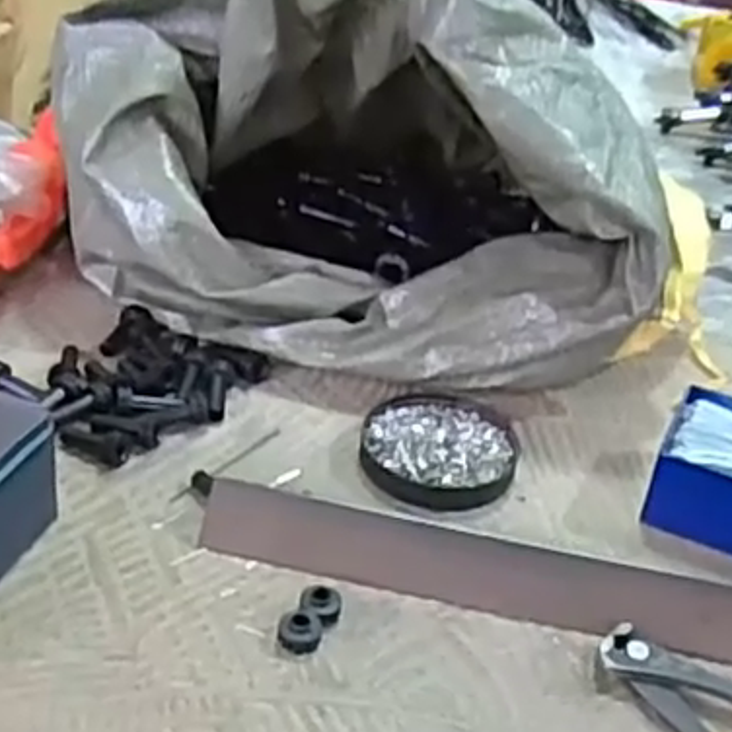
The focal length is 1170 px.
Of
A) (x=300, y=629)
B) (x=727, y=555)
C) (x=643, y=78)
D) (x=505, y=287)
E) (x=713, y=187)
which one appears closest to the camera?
(x=300, y=629)

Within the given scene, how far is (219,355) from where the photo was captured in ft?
2.262

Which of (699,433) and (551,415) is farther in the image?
(551,415)

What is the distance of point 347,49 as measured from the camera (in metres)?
0.742

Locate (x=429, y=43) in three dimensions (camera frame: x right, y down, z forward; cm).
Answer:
(3.4, -17.5, 64.2)

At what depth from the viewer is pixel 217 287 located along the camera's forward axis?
68.2 cm

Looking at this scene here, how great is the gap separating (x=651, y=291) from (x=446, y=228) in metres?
0.254

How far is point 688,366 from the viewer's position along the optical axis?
0.765m

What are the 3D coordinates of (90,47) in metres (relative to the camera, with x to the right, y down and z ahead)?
(-0.163, -0.188, 0.698)

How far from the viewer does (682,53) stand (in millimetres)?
1334

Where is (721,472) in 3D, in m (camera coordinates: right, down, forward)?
(0.183, 0.055, 0.602)

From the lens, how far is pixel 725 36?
4.065 ft

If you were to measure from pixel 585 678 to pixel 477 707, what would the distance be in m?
0.053

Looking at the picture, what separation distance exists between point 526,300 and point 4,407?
28.9cm

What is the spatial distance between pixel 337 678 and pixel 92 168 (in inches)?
13.24

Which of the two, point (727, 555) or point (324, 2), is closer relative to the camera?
point (727, 555)

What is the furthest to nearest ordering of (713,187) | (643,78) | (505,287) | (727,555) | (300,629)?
(643,78) > (713,187) > (505,287) > (727,555) > (300,629)

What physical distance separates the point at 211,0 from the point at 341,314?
204mm

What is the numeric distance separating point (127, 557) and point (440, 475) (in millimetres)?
171

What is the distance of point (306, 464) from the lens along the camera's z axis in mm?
643

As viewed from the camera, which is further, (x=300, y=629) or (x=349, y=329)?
(x=349, y=329)

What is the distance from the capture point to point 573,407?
71.5 cm

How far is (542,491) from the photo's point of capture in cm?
63.8
